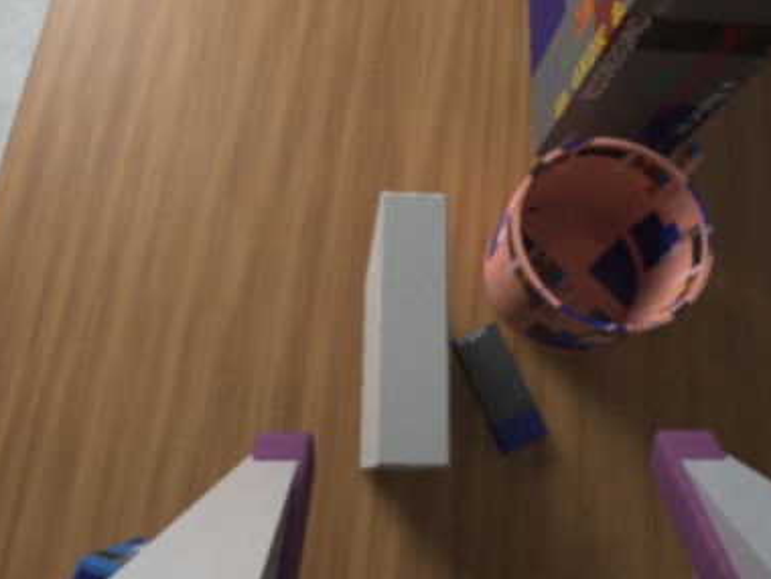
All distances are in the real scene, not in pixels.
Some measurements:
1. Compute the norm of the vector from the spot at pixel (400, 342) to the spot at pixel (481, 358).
0.113 metres
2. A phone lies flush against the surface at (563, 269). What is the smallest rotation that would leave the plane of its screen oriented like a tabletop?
0°
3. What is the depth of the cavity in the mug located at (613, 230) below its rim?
0.062 metres
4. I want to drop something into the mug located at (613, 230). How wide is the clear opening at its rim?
0.071 metres
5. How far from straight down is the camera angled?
14°
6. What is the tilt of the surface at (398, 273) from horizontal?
0°
